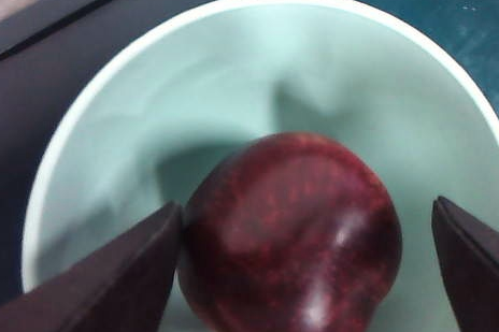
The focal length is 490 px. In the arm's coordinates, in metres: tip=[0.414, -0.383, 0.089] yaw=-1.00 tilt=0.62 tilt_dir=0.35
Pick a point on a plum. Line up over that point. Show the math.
Plum: pixel (290, 242)
Where the gripper would land: (313, 213)
Gap right in the image ≈ -0.007 m
Gap up in the image ≈ -0.006 m
Image right, in the arm's axes = (cos(yaw), sin(yaw)) = (cos(-1.00), sin(-1.00)) = (0.540, -0.841)
Image up, in the arm's axes = (-sin(yaw), cos(yaw)) = (0.841, 0.540)
Move = gap right · image right + gap up · image up = -0.007 · (0.540, -0.841) + (-0.006) · (0.841, 0.540) = (-0.009, 0.003) m
Goal = tip + move = (0.414, -0.383) + (-0.009, 0.003) = (0.405, -0.380) m
Length of the move = √((-0.009)² + 0.003²) = 0.009 m
Lined up before moving (within 0.02 m)? 0.009 < 0.02, so yes
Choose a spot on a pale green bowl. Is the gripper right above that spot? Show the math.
Pale green bowl: pixel (418, 86)
Where the gripper would land: (313, 213)
Gap right in the image ≈ 0.033 m
Gap up in the image ≈ 0.037 m
Image right, in the arm's axes = (cos(yaw), sin(yaw)) = (cos(-1.00), sin(-1.00)) = (0.540, -0.841)
Image up, in the arm's axes = (-sin(yaw), cos(yaw)) = (0.841, 0.540)
Move = gap right · image right + gap up · image up = 0.033 · (0.540, -0.841) + 0.037 · (0.841, 0.540) = (0.049, -0.008) m
Goal = tip + move = (0.414, -0.383) + (0.049, -0.008) = (0.463, -0.391) m
Length of the move = √(0.049² + (-0.008)²) = 0.050 m
Lined up (within 0.02 m)? 0.050 ≥ 0.02, so no
